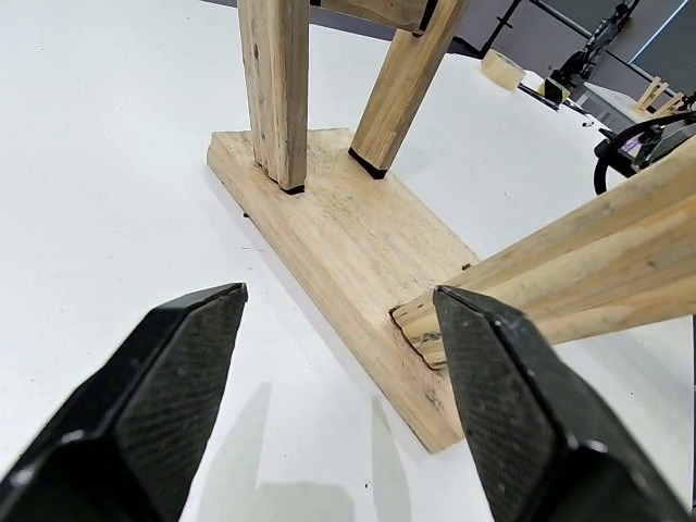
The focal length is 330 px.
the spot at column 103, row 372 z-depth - 6 centimeters
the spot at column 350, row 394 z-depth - 18 centimeters
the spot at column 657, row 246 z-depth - 9 centimeters
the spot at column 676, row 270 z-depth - 9 centimeters
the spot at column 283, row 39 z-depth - 16 centimeters
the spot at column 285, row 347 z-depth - 18 centimeters
